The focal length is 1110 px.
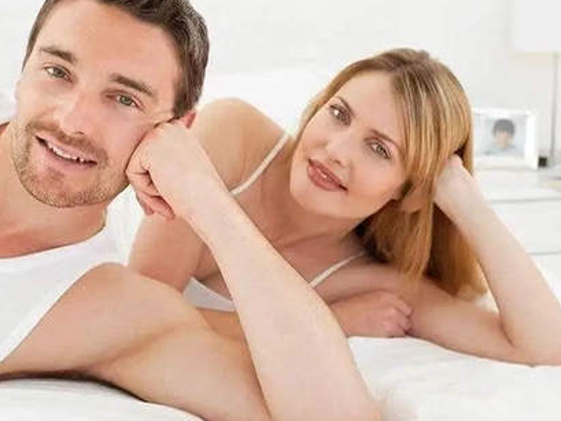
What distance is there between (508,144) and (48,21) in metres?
2.09

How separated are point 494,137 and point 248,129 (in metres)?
1.43

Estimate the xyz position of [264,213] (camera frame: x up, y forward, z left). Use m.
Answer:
(-0.01, 2.19, 0.03)

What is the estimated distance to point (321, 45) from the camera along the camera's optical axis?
10.9ft

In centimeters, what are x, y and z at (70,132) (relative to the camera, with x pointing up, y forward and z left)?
(11, 149, 28)

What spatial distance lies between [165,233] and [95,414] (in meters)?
0.56

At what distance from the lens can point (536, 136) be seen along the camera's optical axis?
351 cm

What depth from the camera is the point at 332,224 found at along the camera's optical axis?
86.9 inches

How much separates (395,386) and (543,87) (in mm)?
2190

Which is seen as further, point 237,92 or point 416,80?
point 237,92

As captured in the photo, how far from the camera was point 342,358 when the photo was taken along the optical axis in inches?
59.2

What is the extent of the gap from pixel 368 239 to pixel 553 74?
1.62 m

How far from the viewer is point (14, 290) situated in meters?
1.55

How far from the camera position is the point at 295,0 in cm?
329

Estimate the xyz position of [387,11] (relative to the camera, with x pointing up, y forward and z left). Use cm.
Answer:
(61, 341, -33)

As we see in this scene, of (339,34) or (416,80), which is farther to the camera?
(339,34)

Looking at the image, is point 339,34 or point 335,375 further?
point 339,34

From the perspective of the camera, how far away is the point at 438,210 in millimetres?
2232

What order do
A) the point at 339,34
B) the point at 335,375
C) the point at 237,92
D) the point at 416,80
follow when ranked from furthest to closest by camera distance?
1. the point at 339,34
2. the point at 237,92
3. the point at 416,80
4. the point at 335,375

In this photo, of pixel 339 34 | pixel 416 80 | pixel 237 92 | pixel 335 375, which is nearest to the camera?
pixel 335 375

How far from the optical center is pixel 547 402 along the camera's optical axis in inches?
63.6

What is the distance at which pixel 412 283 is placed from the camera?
6.99ft

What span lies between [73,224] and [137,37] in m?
0.29
